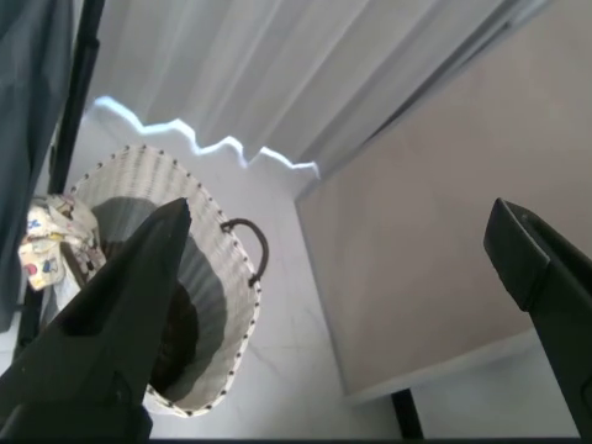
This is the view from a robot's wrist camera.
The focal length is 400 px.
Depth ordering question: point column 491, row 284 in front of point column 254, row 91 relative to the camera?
yes
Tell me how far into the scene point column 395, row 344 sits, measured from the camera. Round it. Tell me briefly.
Estimated at 1.2 m.
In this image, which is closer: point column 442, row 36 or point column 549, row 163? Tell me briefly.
Point column 549, row 163 is in front.
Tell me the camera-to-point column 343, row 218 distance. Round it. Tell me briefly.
The camera is 1.5 m from point column 343, row 218.
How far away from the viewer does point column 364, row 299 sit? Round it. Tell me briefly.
The depth is 1.3 m.
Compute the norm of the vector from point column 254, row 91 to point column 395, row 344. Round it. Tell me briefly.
Straight line: 0.9 m.
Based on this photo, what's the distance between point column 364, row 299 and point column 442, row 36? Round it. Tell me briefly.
Looks like 0.9 m.
